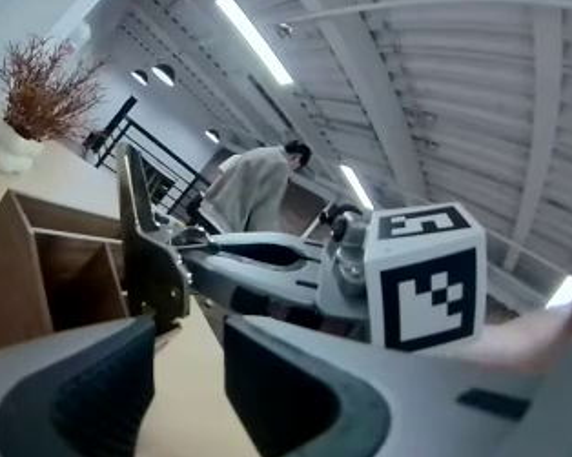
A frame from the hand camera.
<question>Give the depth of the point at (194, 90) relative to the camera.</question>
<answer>The image puts the point at (194, 90) at a depth of 3.94 m.</answer>
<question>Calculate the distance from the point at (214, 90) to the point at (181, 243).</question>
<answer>The actual distance between the point at (214, 90) and the point at (181, 243) is close to 4.56 m.</answer>
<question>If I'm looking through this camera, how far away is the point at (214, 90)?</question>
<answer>The camera sees the point at (214, 90) at a depth of 4.01 m.</answer>
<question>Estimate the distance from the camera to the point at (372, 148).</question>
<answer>The camera is separated from the point at (372, 148) by 4.14 m.</answer>
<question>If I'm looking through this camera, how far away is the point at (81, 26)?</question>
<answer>From the lens, the point at (81, 26) is about 1.24 m away.</answer>
